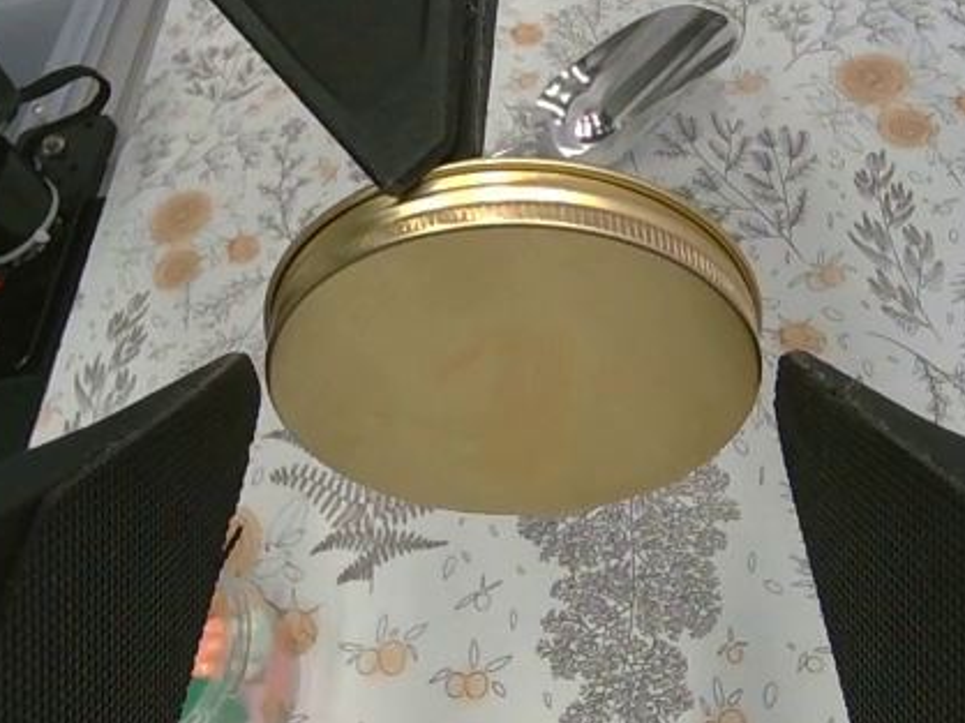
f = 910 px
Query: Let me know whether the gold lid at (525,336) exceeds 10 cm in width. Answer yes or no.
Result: No
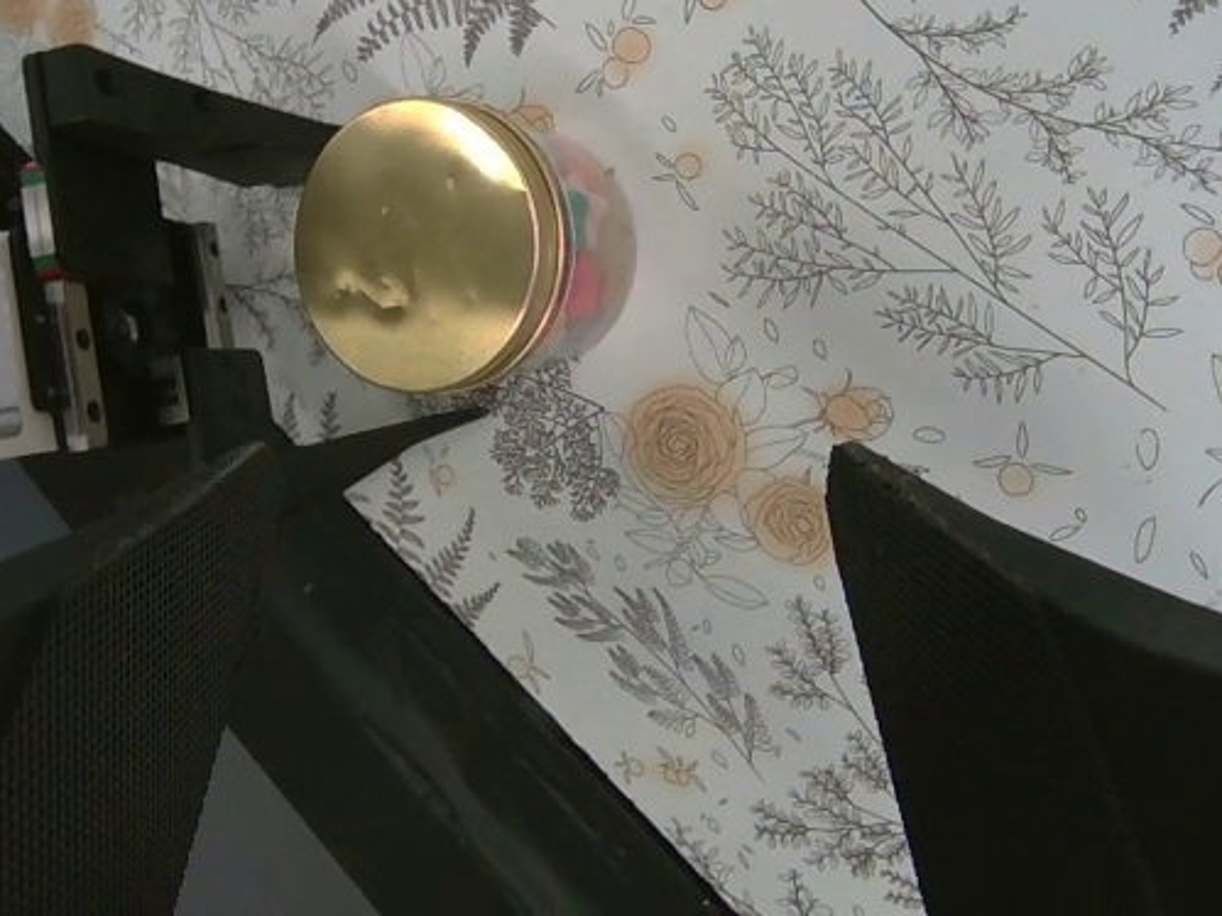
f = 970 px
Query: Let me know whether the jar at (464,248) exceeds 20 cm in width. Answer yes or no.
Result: No
